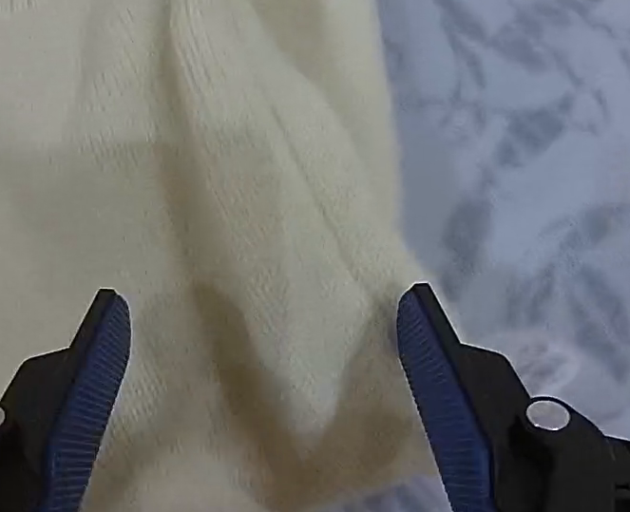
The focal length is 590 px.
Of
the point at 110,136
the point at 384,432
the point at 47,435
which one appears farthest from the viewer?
the point at 110,136

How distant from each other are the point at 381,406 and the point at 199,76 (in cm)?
9.6

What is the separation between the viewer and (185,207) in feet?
0.49

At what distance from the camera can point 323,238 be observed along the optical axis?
137mm

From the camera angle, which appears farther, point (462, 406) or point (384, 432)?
point (384, 432)

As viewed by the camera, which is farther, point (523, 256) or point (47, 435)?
point (523, 256)

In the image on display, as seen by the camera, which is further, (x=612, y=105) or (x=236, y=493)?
(x=612, y=105)

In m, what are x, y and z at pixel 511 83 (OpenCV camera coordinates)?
(0.067, -0.056, 0.185)

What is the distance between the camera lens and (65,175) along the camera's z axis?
161mm

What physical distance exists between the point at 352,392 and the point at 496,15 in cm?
14.5

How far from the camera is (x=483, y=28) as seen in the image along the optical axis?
0.19 metres

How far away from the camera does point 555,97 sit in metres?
0.18

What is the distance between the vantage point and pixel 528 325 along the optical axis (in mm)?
161

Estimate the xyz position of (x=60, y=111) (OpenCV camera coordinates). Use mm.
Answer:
(-79, -43, 167)

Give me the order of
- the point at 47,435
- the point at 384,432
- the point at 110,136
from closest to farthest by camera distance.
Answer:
the point at 47,435
the point at 384,432
the point at 110,136

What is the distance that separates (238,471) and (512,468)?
0.259 ft

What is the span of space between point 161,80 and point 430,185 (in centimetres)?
8.6

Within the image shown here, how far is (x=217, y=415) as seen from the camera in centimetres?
13.9

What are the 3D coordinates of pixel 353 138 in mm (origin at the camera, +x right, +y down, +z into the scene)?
(10, -30, 148)

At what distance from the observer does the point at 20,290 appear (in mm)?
153

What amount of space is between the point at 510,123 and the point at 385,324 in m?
0.09

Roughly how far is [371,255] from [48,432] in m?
0.08

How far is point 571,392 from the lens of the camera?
0.502 feet
